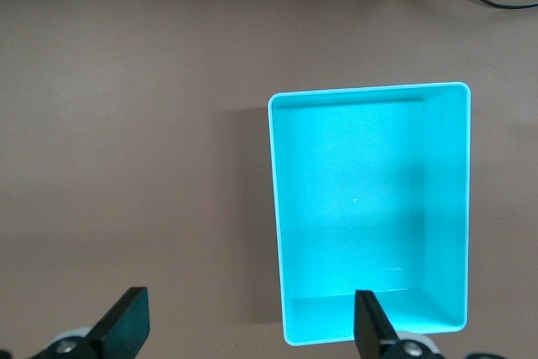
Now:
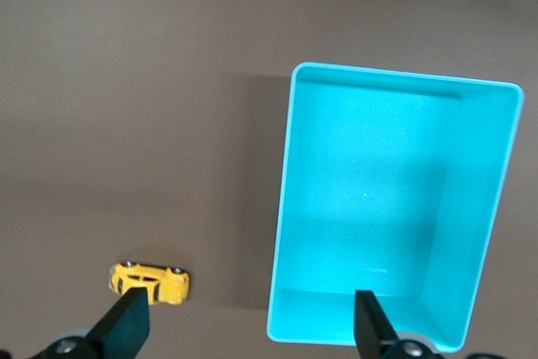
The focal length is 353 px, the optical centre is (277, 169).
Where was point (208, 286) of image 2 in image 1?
[226, 308]
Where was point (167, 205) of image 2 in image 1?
[178, 238]
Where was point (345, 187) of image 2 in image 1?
[336, 196]
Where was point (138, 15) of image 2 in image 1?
[129, 76]
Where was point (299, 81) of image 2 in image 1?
[276, 109]
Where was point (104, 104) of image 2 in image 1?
[110, 156]
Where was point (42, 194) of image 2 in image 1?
[64, 246]
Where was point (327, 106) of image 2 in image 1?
[306, 127]
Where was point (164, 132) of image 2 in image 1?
[166, 172]
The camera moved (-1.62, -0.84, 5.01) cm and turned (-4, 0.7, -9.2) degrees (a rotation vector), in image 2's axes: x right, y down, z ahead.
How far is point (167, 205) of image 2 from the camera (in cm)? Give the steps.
Same point in image 1: (178, 238)
Lens distortion: small
With the camera's turn undone = (178, 238) rotated by (4, -0.7, 9.2) degrees = (167, 196)
Parallax in y = 196 - 205 = -9 px, too small to triangulate
Depth ~ 48.4 cm
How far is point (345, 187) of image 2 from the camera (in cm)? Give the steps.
Same point in image 1: (336, 196)
Lens distortion: small
With the camera's turn undone = (336, 196) rotated by (4, -0.7, 9.2) degrees = (328, 180)
Parallax in x = 328 - 345 = -17 px
Pixels from centre = 328 - 277 = 51 px
Depth = (focal length * move right - pixels from centre * move ahead) / parallax = (353 * (-1.62) - 51 * 5.01) / (-17) = (-571.86 - 255.51) / (-17) = -827.37 / (-17) = 48.7 cm
